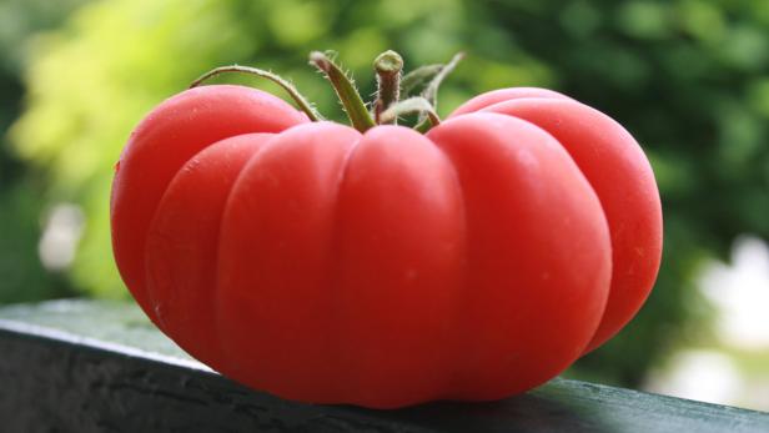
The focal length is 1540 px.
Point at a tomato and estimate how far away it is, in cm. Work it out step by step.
Position in the image: (385, 242)
Edge pixels: (115, 235), (658, 250)
Size in the image = sqrt((658 - 115)^2 + (250 - 235)^2) = 543 px
True size: about 9.9 cm
Depth = focal length * true size / size in the image = 1540 * 9.9 / 543 = 28.1 cm
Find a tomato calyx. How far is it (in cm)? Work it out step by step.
Position in the image: (382, 95)
Edge pixels: (195, 80), (437, 95)
Size in the image = sqrt((437 - 195)^2 + (95 - 80)^2) = 242 px
True size: about 4.8 cm
Depth = focal length * true size / size in the image = 1540 * 4.8 / 242 = 30.5 cm
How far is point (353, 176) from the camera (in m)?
0.275
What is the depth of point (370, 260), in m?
0.271
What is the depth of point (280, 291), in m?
0.275
